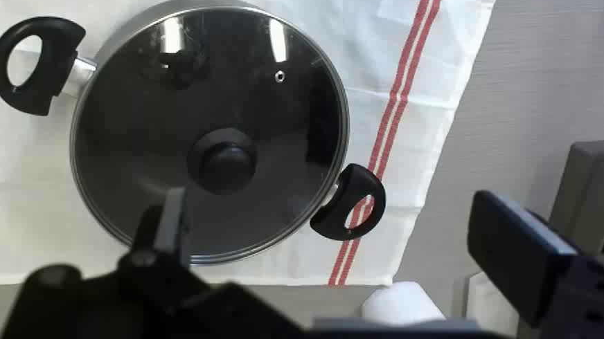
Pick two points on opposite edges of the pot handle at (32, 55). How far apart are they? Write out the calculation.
Physical size ≈ 7.6 cm
Edges: (13, 106), (48, 17)
Size in pixels = √((48 - 13)² + (106 - 17)²) = 96 px
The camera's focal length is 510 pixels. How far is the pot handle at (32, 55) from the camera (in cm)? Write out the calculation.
Depth = focal length · physical size / size in pixels = 510 · 7.6 / 96 = 40.4 cm
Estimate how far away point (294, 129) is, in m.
0.459
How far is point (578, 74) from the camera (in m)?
0.624
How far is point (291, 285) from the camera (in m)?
0.670
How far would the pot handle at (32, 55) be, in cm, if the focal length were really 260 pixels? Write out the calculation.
Depth = focal length · physical size / size in pixels = 260 · 7.6 / 96 = 20.6 cm
